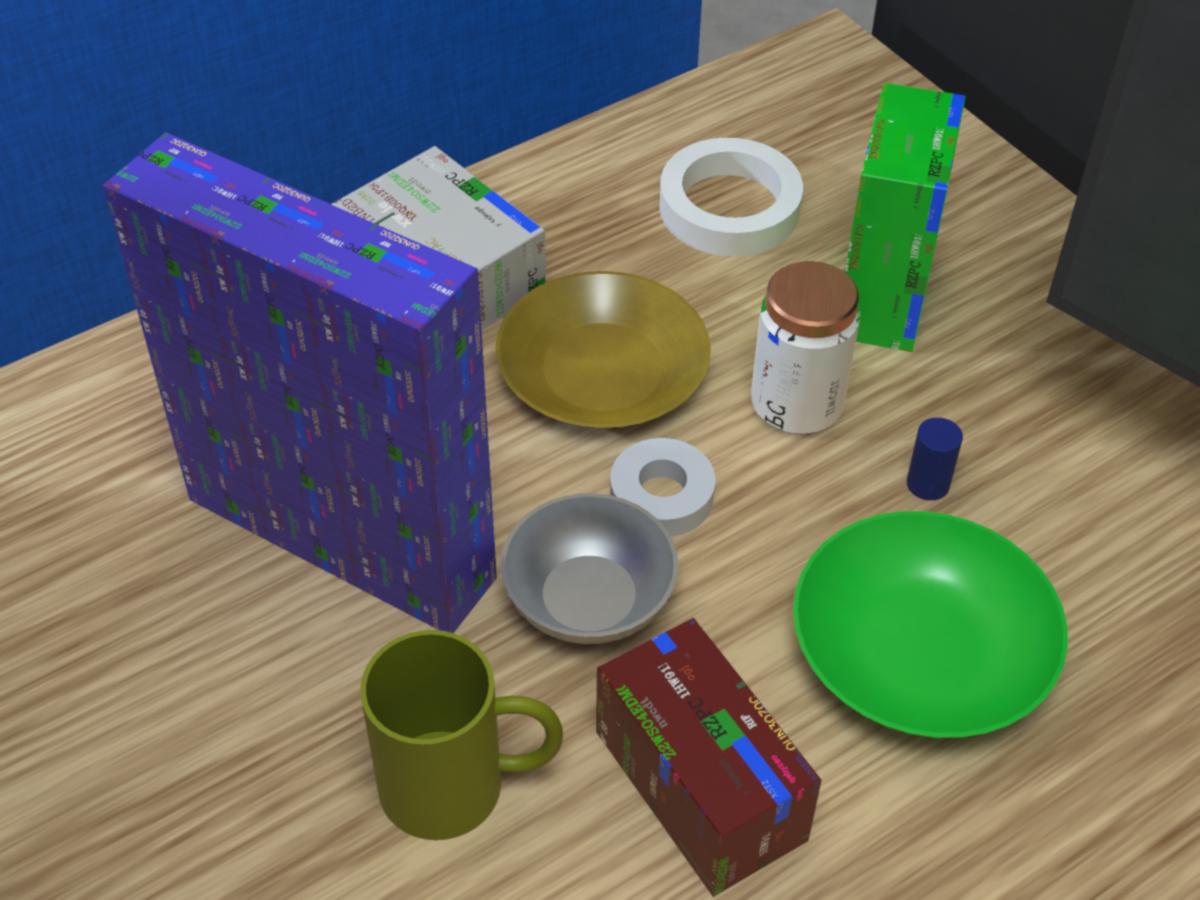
(1) Distance from the cylinder near 934,458 to the point at 339,539?
Solution: 385 millimeters
(2) From the camera, how far is the cylinder near 934,458?
Solution: 1123 millimeters
(3) How far is the plate near 603,349 from me, looking through this camera?
Solution: 1237 millimeters
(4) The bowl near 930,624 is how far from the camera?
Solution: 1088 millimeters
(5) How far is the point at 511,537 from me, looking through this camera?
Solution: 1088 millimeters
(6) How far from the camera would you say the point at 505,674 is?
Solution: 1066 millimeters
(7) Estimate the distance between the camera and the point at 721,187.
Solution: 1356 millimeters
(8) What's the z-distance of the point at 339,539 from the camera?
Solution: 1073 millimeters
